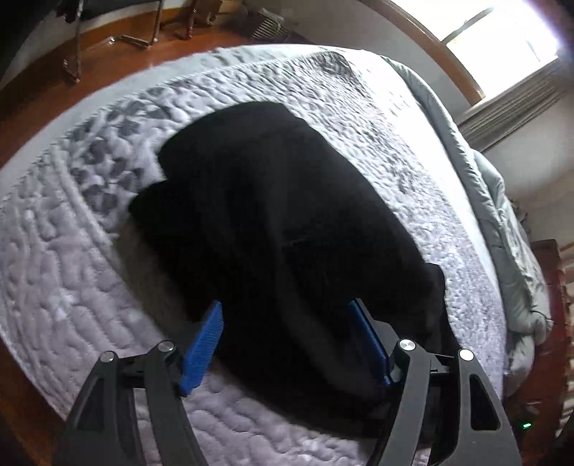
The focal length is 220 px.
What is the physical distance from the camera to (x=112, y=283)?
11.0 cm

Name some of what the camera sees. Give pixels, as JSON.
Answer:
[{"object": "white quilted bed", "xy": [72, 272]}, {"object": "grey duvet", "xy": [502, 215]}]

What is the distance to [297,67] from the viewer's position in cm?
32.8

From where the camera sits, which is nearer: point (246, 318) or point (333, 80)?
point (246, 318)

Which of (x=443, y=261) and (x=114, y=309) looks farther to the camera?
(x=443, y=261)

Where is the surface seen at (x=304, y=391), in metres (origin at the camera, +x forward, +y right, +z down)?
(0.137, 0.013, 0.109)

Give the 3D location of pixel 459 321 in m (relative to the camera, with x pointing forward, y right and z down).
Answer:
(0.330, 0.357, 0.161)

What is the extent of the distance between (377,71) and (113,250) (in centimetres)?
110.7

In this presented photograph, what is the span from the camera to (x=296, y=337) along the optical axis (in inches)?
5.22

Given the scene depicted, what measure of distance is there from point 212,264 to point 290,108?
9.45 inches

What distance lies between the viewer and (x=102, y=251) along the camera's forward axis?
0.364ft

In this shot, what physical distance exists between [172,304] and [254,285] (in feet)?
0.188

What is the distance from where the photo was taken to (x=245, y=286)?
0.131 meters

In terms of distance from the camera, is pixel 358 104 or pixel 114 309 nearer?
pixel 114 309

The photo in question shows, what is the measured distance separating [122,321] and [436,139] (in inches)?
46.99

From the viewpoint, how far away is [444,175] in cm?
63.5

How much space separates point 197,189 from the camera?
0.420 feet

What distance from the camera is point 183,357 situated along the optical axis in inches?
2.62
